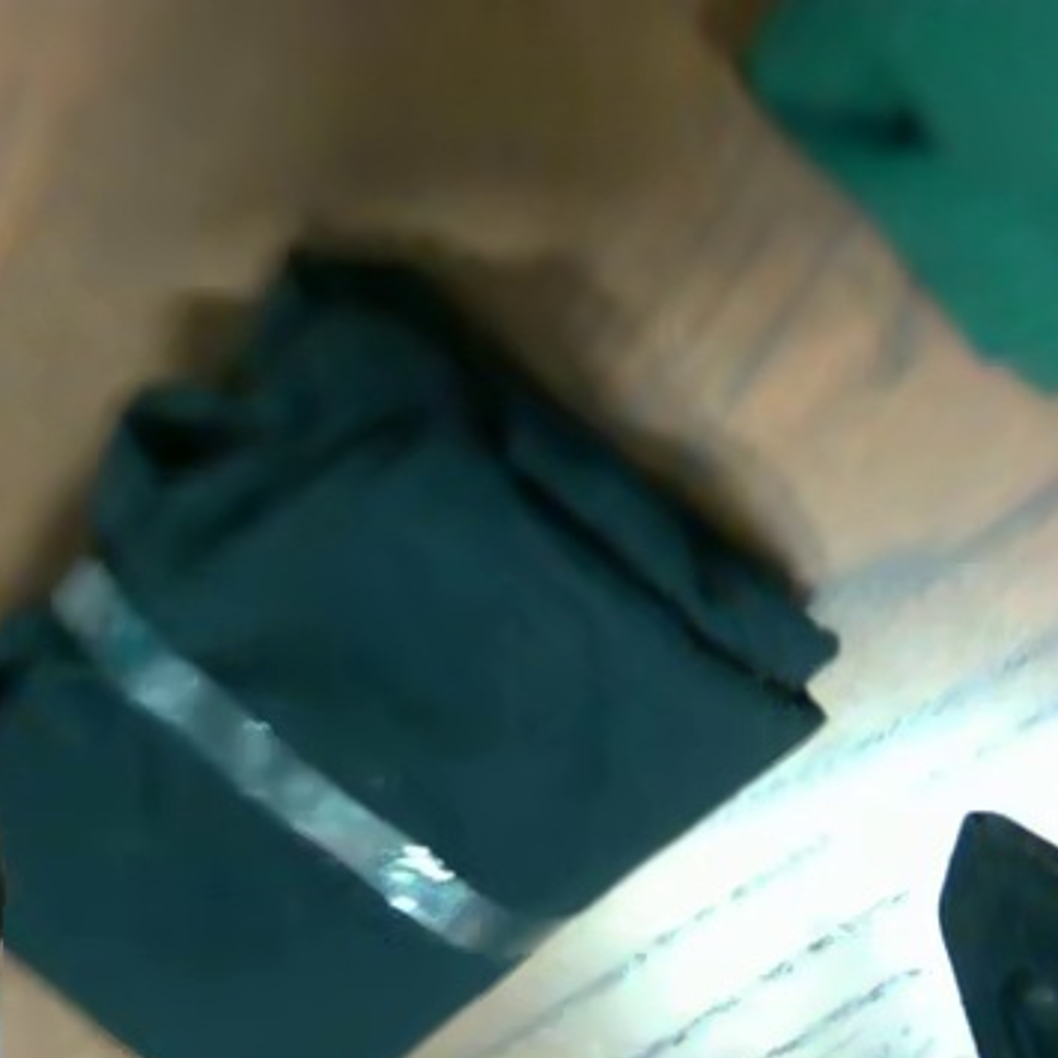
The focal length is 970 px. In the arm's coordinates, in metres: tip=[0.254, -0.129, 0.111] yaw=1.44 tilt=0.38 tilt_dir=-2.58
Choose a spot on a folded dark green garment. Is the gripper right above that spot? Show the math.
Folded dark green garment: at (451, 642)
Spot straight below the gripper: (590, 653)
Error right in the picture ≈ -0.025 m
Error up in the picture ≈ 0.002 m
Picture right, in the arm's axes = (cos(yaw), sin(yaw)) = (cos(1.44), sin(1.44)) = (0.130, 0.991)
Picture up, in the arm's axes = (-sin(yaw), cos(yaw)) = (-0.991, 0.130)
Move = error right × picture right + error up × picture up = -0.025 × (0.130, 0.991) + 0.002 × (-0.991, 0.130) = (-0.005, -0.025) m
New position = tip + move = (0.254, -0.129) + (-0.005, -0.025) = (0.249, -0.154) m
Distance to move = √((-0.005)² + (-0.025)²) = 0.025 m
Lined up (within 0.02 m)? 0.025 ≥ 0.02, so no
